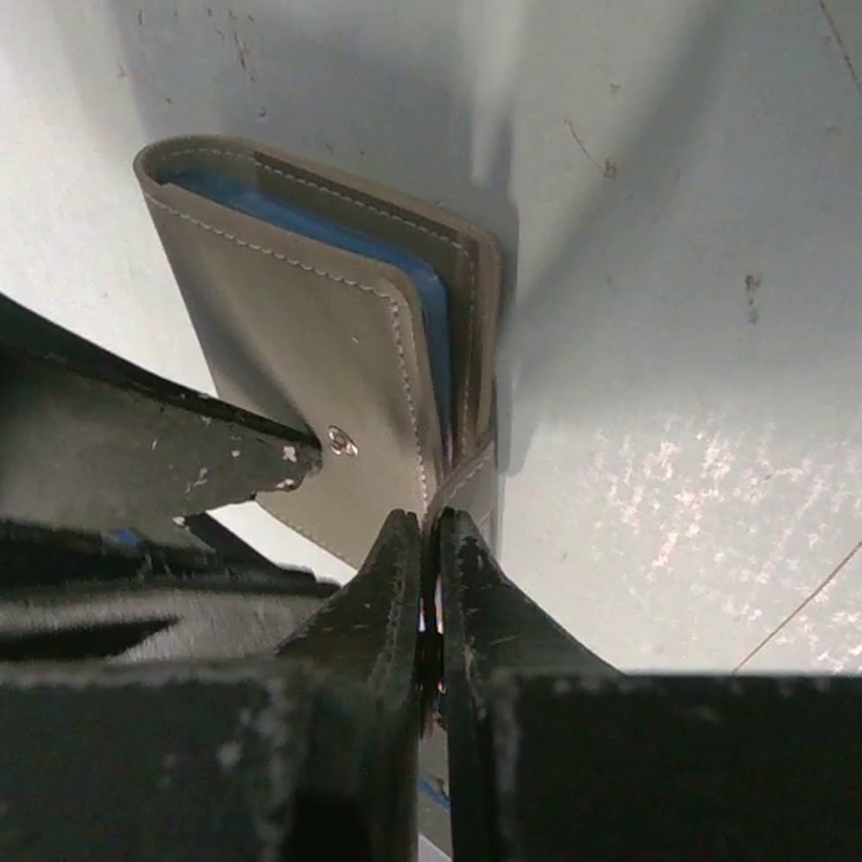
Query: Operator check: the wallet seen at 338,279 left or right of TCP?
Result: My answer: left.
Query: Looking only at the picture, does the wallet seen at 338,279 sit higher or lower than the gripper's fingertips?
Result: In the picture, the wallet seen at 338,279 appears higher than the gripper's fingertips.
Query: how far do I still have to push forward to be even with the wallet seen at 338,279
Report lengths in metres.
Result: That'd be 0.020 metres.
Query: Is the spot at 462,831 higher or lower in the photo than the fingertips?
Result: The spot at 462,831 is lower in the photo.
